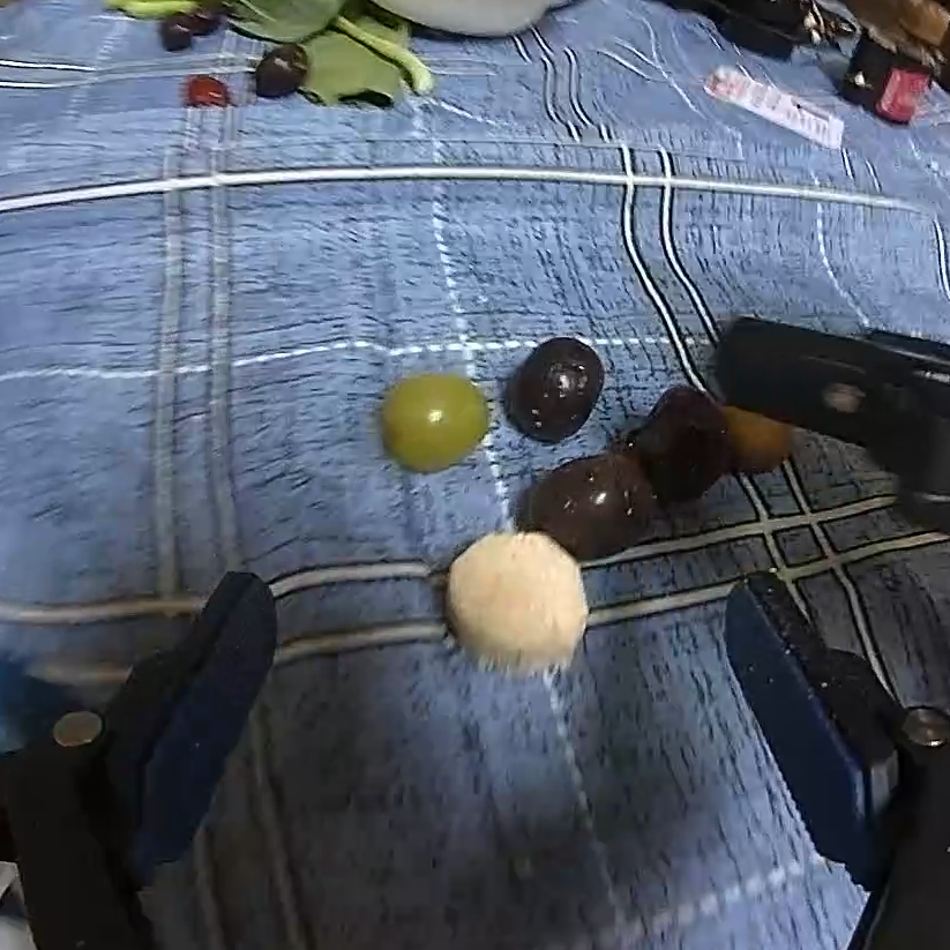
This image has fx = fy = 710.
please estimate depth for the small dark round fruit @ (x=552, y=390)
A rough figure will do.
about 18cm
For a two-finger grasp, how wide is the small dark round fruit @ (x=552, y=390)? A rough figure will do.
about 2cm
